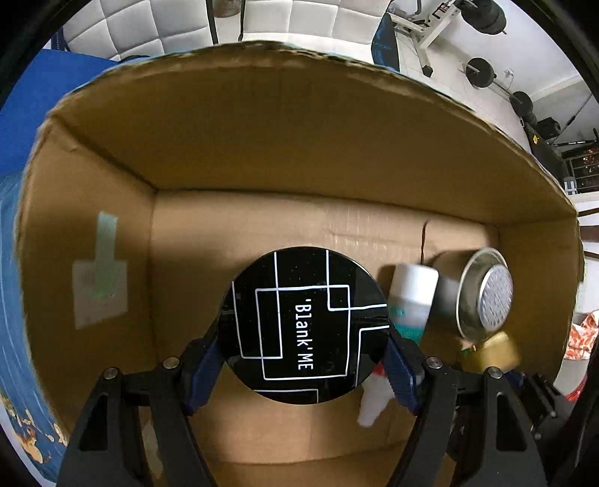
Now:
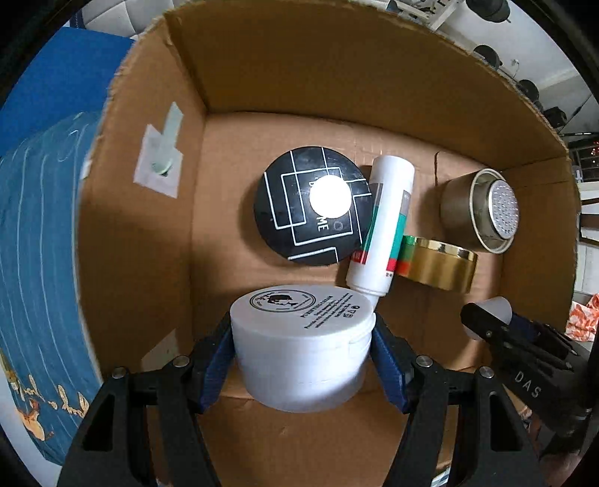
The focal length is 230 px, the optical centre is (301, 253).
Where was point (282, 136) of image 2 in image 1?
[238, 223]
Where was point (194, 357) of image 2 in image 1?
on the gripper
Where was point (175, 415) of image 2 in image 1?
on the gripper
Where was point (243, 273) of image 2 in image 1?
hidden
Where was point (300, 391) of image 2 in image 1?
out of view
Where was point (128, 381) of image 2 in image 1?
on the gripper
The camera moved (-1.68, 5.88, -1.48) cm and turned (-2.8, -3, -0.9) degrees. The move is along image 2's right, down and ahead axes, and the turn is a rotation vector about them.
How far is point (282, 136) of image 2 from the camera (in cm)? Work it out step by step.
Match in image 1: (238, 223)
Lens distortion: too large to triangulate
Depth by eye ≈ 15.0 cm
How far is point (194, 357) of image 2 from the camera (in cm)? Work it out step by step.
Match in image 1: it moves with the camera, so can't triangulate
Depth by eye ≈ 7.3 cm
